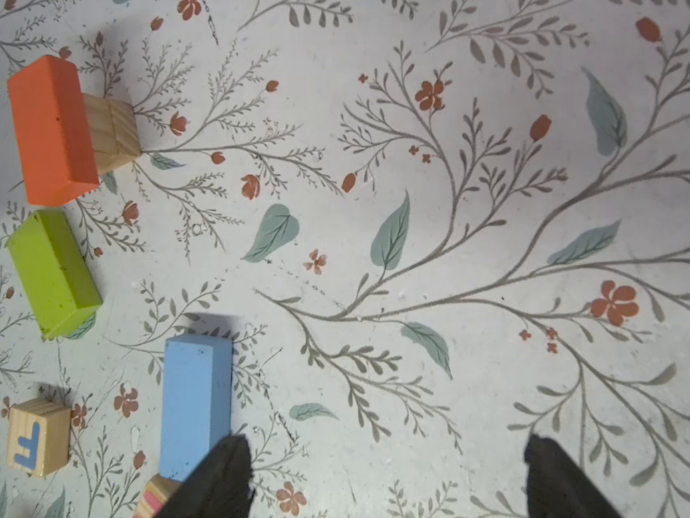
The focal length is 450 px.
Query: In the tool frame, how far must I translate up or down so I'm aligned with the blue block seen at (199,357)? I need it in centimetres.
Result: down 6.3 cm
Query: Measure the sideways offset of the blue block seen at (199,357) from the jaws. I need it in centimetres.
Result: left 8.6 cm
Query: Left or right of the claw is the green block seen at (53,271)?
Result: left
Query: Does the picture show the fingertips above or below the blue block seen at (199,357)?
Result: below
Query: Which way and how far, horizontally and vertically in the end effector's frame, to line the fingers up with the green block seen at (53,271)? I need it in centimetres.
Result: left 17.9 cm / down 4.8 cm
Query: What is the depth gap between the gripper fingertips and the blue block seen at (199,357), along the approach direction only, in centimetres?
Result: 9.6 cm
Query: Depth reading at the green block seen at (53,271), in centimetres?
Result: 24.1 cm
